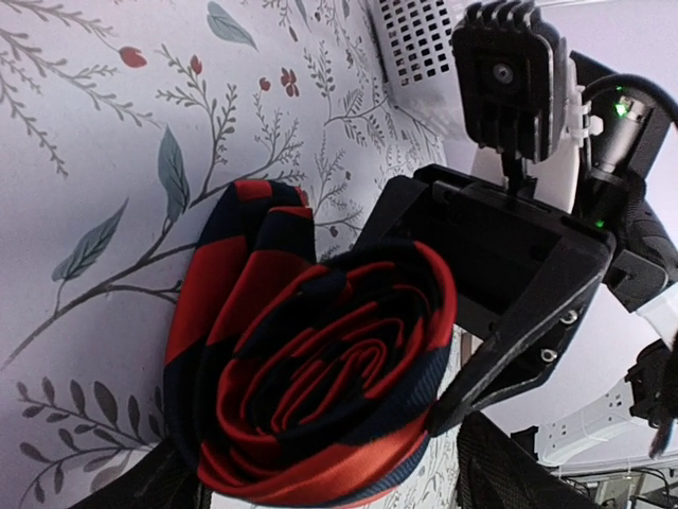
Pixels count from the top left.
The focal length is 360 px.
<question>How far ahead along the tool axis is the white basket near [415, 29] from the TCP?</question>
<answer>Roughly 27.8 cm.</answer>
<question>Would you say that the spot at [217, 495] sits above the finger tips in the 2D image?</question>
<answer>No.</answer>
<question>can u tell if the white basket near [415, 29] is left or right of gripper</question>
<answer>Right, as far as I can tell.</answer>
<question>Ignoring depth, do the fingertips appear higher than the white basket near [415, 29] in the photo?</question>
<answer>No.</answer>
